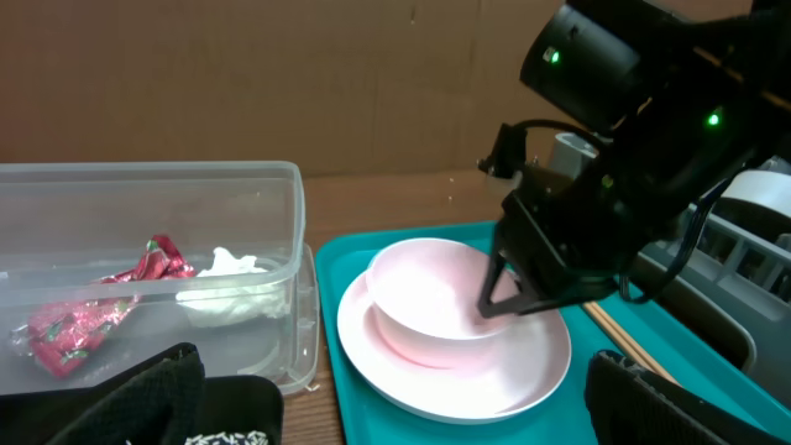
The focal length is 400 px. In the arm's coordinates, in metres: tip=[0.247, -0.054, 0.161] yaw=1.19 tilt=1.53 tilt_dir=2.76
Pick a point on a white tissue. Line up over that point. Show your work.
White tissue: pixel (218, 307)
Spot straight below the gripper: below the picture
Error right in the picture ≈ -0.099 m
Error up in the picture ≈ 0.115 m
Picture right, in the arm's axes = (cos(yaw), sin(yaw)) = (cos(1.19), sin(1.19)) = (0.372, 0.928)
Picture up, in the arm's axes = (-sin(yaw), cos(yaw)) = (-0.928, 0.372)
Move = error right * picture right + error up * picture up = -0.099 * (0.372, 0.928) + 0.115 * (-0.928, 0.372) = (-0.144, -0.049) m
Goal = tip + move = (0.247, -0.054) + (-0.144, -0.049) = (0.103, -0.103) m
Distance to move = sqrt((-0.144)^2 + (-0.049)^2) = 0.152 m
Lined up before moving (within 0.02 m)? 0.152 >= 0.02, so no
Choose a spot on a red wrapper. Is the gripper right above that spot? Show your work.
Red wrapper: pixel (69, 326)
Spot straight below the gripper: below the picture
Error right in the picture ≈ -0.202 m
Error up in the picture ≈ 0.125 m
Picture right, in the arm's axes = (cos(yaw), sin(yaw)) = (cos(1.19), sin(1.19)) = (0.372, 0.928)
Picture up, in the arm's axes = (-sin(yaw), cos(yaw)) = (-0.928, 0.372)
Move = error right * picture right + error up * picture up = -0.202 * (0.372, 0.928) + 0.125 * (-0.928, 0.372) = (-0.191, -0.141) m
Goal = tip + move = (0.247, -0.054) + (-0.191, -0.141) = (0.056, -0.195) m
Distance to move = sqrt((-0.191)^2 + (-0.141)^2) = 0.237 m
Lined up (within 0.02 m)? 0.237 >= 0.02, so no
